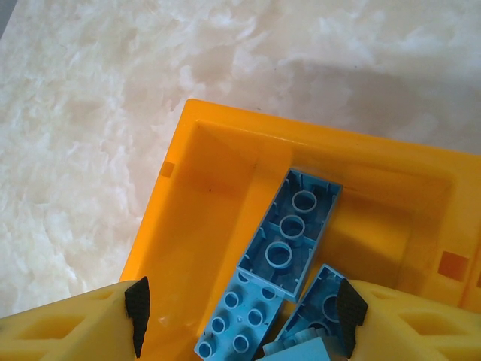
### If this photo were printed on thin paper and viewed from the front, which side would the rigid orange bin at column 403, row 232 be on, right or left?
Right.

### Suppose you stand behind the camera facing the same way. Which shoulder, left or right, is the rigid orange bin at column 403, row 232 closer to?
Right.

